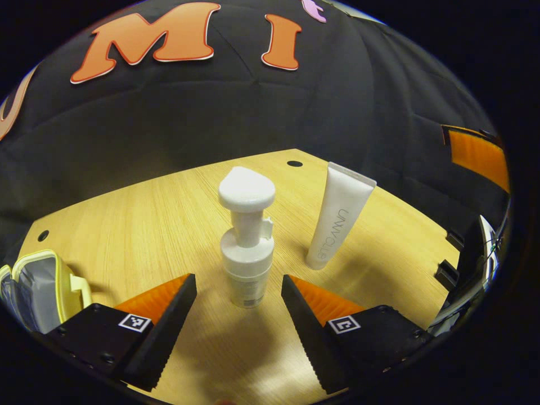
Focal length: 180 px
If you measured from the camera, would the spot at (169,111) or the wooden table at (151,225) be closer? the wooden table at (151,225)
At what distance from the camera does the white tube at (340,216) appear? 17.5 cm
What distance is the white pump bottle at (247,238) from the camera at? 11.1 cm
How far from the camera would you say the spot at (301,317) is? 9.2 cm
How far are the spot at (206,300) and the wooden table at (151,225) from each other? 20.6 cm
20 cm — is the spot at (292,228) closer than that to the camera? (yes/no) no
